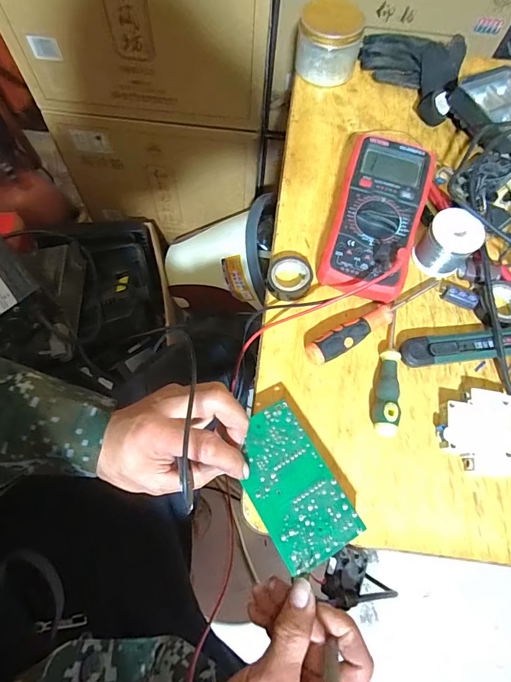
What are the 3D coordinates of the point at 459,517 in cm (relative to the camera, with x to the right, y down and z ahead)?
(18.2, 15.8, 34.6)

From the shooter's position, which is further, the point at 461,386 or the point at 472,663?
the point at 472,663

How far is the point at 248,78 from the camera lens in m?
0.596

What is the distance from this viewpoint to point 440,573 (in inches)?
31.59

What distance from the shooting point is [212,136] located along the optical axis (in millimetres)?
687

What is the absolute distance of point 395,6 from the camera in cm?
59.2

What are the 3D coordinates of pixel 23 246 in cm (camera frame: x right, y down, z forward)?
(-44.2, -18.0, 74.0)

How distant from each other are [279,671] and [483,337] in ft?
1.114

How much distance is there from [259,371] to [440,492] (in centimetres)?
20.0

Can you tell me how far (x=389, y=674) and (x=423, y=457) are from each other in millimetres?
681

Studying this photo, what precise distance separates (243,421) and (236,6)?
54.1 cm

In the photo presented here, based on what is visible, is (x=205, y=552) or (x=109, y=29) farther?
(x=205, y=552)

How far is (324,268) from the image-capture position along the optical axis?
396mm

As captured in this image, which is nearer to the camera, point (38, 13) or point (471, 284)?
point (471, 284)

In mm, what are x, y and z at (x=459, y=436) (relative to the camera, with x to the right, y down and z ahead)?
(187, 88, 356)

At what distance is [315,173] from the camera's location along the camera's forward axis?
1.580 feet

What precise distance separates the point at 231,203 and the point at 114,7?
0.386 meters

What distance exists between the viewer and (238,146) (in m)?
0.706

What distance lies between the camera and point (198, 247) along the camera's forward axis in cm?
83.1

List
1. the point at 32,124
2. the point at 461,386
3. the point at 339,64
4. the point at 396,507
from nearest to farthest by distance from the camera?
the point at 396,507 < the point at 461,386 < the point at 339,64 < the point at 32,124

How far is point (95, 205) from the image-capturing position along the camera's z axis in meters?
0.863

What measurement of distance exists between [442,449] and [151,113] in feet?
2.177

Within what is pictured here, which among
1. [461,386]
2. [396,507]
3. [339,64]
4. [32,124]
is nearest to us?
[396,507]
